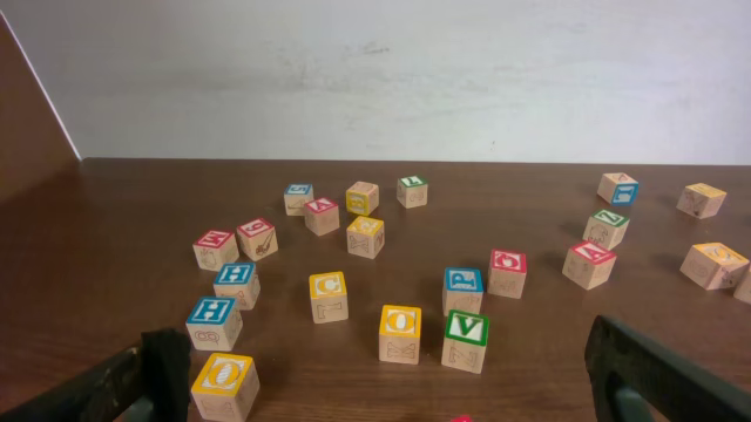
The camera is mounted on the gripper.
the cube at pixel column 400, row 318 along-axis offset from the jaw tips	15.4 centimeters
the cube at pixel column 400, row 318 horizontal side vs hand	Right
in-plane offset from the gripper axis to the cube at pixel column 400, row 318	Right by 1.9 centimeters, down by 12.8 centimeters
